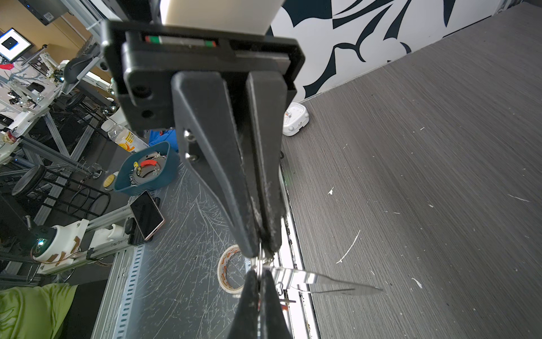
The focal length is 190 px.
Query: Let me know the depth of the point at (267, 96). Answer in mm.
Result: Roughly 95 mm.
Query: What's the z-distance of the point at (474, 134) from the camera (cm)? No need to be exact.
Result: Depth: 39 cm.
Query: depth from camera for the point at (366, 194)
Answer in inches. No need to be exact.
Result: 16 in, roughly.
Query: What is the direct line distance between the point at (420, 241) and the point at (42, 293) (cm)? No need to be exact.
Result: About 115 cm.
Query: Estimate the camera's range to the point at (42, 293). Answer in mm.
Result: The camera is 674 mm from the point at (42, 293).
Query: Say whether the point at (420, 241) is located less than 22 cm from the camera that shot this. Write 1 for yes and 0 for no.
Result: 0
